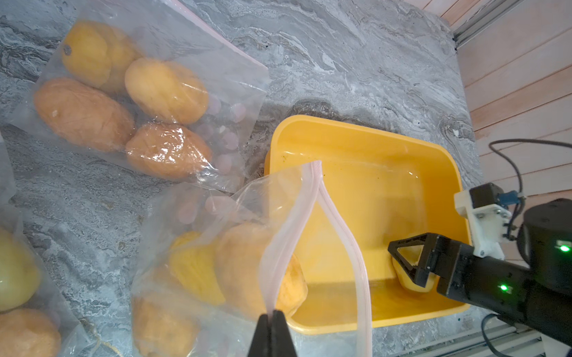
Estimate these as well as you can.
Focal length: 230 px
(1) How far would I have to move to get from the spot at (263, 309) to the open zipper bag located at (169, 208) in a straight line?
A: 22 cm B: 78 cm C: 42 cm
Solution: A: 22 cm
(2) What's the range from the camera to the marble table located at (339, 52)?
A: 46 cm B: 24 cm
Solution: A: 46 cm
(3) Estimate depth: the open zipper bag located at (169, 208).
A: 26 cm B: 51 cm
Solution: A: 26 cm
(4) Compute the depth difference, the spot at (87, 210) minus the spot at (15, 188). A rough figure will do.
Solution: 4 cm
(5) From the camera's point of view, how much farther is the spot at (284, 40) than the spot at (302, 124)?
A: 15 cm B: 6 cm C: 10 cm
Solution: C: 10 cm
